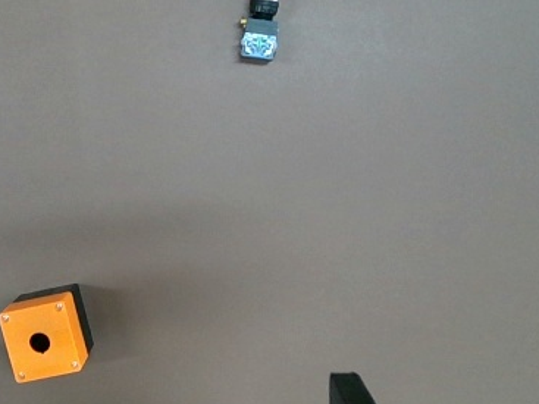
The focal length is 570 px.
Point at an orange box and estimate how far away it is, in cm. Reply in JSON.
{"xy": [44, 326], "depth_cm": 58.5}
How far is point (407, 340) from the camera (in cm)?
63.8
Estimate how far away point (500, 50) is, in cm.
59.7
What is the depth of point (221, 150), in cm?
62.0
